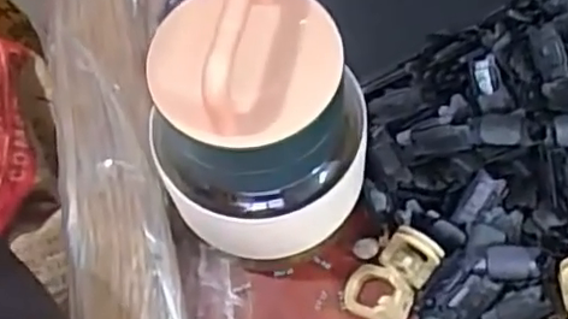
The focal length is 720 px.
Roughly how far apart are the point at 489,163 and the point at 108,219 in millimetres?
158

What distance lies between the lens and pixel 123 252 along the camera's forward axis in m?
0.294

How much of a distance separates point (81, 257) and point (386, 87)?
14.7 centimetres

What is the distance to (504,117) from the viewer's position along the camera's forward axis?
291 millimetres

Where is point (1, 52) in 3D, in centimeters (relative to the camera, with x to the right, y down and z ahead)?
(-30.6, -11.6, 78.3)

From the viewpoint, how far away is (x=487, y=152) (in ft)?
0.944

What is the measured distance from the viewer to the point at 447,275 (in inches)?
11.14

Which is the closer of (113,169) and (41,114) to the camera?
(113,169)

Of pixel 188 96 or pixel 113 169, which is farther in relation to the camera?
pixel 113 169

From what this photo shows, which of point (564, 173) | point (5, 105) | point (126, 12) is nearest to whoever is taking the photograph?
point (564, 173)

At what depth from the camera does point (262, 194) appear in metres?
0.239

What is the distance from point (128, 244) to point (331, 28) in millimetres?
132

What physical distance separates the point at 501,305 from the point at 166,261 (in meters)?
0.134

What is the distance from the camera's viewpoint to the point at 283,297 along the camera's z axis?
29.7 cm

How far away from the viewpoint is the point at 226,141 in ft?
0.683

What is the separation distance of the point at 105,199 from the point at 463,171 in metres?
0.149

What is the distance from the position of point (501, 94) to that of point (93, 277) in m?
0.180

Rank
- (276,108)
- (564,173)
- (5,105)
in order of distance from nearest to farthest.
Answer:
(276,108) < (564,173) < (5,105)

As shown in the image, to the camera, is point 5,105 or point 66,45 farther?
point 5,105

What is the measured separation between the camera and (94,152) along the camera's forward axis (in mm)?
313

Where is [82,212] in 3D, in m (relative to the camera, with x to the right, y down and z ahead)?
(-0.085, 0.022, 0.304)

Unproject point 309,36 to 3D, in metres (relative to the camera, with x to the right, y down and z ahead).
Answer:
(0.008, -0.038, 0.221)

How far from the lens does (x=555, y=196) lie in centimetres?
28.1
